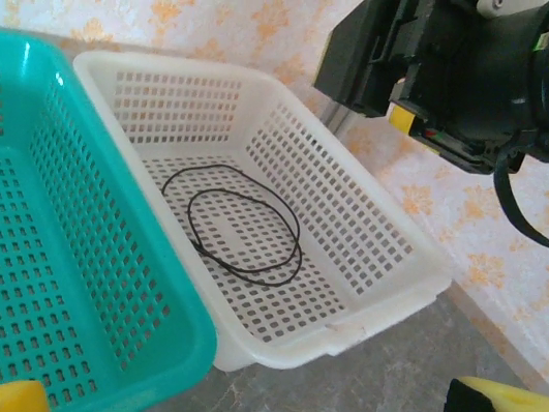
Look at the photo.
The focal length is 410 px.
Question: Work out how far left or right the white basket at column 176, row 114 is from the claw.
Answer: 82 mm to the left

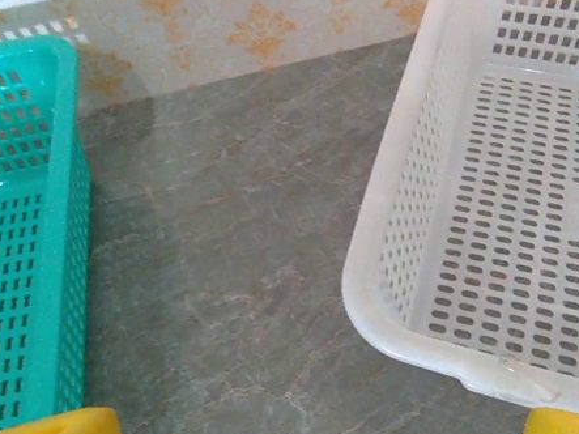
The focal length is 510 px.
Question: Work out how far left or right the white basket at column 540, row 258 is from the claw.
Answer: 149 mm to the right

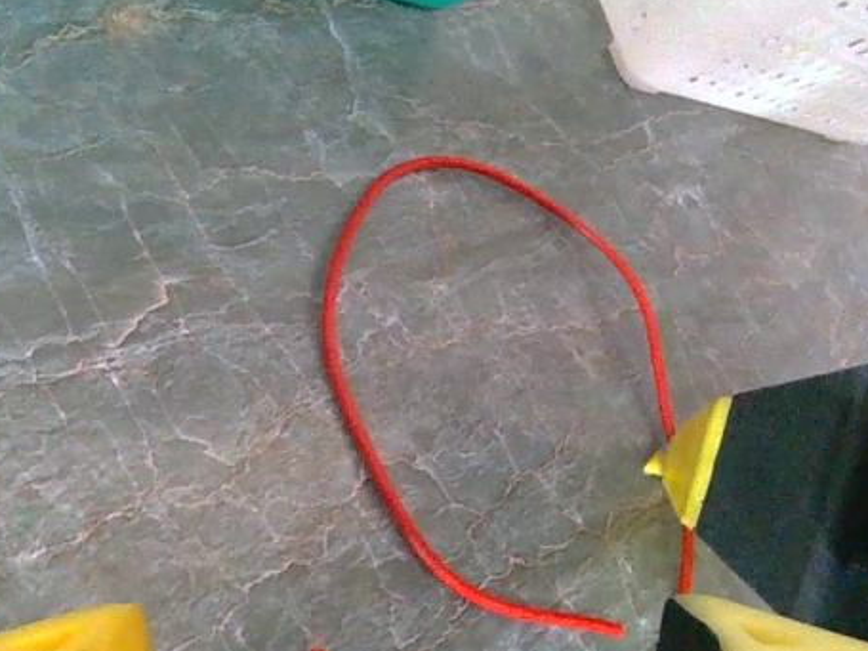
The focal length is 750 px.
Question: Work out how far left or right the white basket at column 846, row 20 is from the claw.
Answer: 143 mm to the right

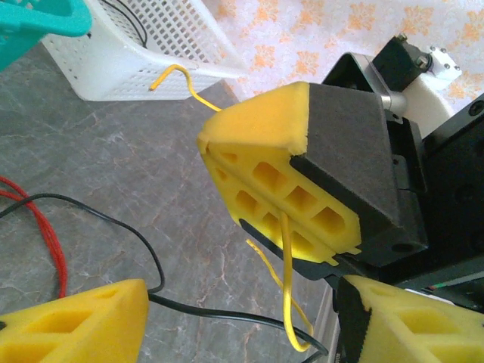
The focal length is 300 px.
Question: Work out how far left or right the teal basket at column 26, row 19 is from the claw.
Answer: 121 mm to the left

